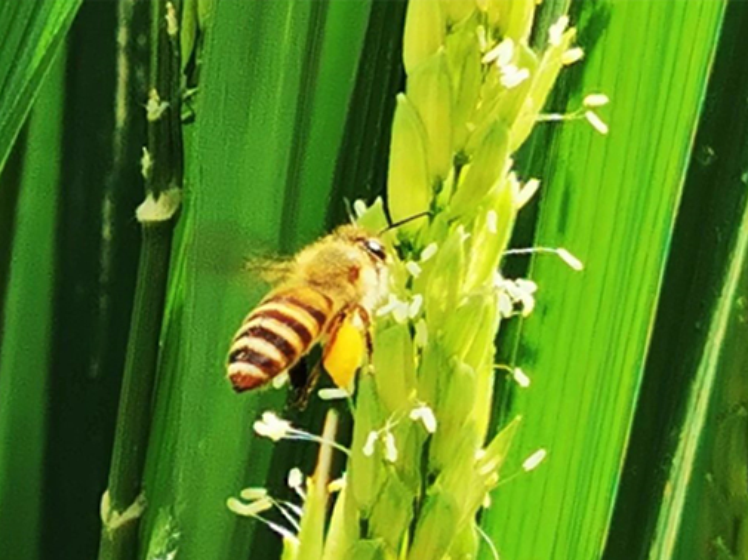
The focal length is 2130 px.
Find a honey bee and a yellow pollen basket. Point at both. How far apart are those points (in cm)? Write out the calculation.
Honey bee: at (313, 308), depth: about 11.3 cm
Yellow pollen basket: at (344, 354), depth: about 11.3 cm
Offset across the image: about 0.3 cm
Depth offset = 11.3 - 11.3 = 0.0 cm
Total distance = sqrt(offset across the image^2 + depth offset^2) = sqrt(0.3^2 + 0.0^2) = 0.3 cm
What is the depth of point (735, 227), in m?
0.119
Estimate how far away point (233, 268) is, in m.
0.121
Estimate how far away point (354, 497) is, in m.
0.094
